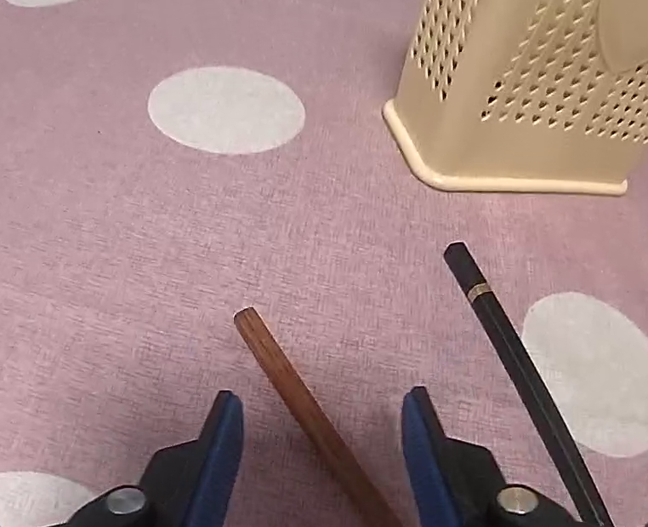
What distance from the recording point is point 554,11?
15.1 centimetres

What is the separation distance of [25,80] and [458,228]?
21.2cm

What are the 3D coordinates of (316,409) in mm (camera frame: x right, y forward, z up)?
(-2, 140, -40)

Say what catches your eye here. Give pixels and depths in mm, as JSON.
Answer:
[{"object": "brown chopstick", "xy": [321, 438], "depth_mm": 135}]

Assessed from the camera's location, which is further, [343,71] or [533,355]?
[343,71]

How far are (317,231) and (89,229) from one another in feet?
0.263

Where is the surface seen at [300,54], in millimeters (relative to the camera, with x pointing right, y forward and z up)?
(-13, 266, 112)

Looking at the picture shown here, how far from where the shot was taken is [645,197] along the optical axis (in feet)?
0.825

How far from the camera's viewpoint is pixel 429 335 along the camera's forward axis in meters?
0.165

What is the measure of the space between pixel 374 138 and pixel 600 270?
11.6cm

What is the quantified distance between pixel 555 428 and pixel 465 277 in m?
0.062

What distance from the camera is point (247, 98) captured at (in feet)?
0.754

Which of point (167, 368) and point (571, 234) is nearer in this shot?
point (167, 368)

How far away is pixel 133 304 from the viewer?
0.494ft

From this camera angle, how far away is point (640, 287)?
20.3cm

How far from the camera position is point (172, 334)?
0.147 meters

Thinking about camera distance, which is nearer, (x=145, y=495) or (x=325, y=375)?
(x=145, y=495)

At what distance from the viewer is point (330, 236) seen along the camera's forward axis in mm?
184
